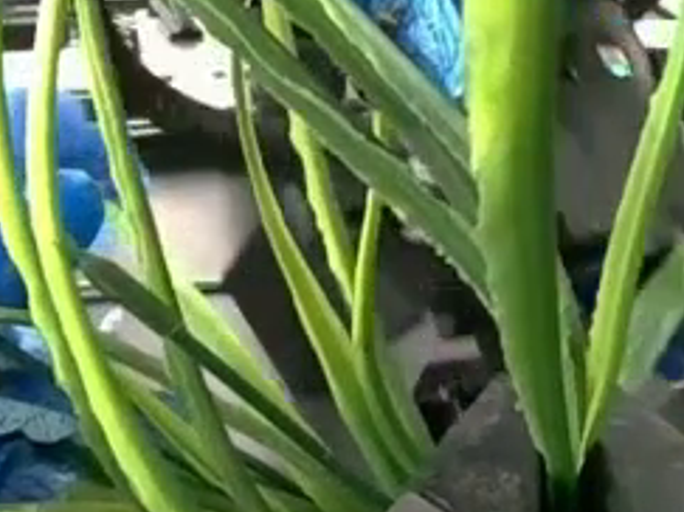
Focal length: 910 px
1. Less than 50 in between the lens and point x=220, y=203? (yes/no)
Yes
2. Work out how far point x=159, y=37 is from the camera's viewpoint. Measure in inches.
Point x=159, y=37 sits about 24.8 in away.
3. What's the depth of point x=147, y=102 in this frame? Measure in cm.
I'd say 55.5 cm.
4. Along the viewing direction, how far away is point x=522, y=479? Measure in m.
That's 0.074 m.
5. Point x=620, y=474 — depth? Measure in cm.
Depth: 7.4 cm.
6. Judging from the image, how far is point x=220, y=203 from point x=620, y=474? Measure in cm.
Approximately 41.9 cm.
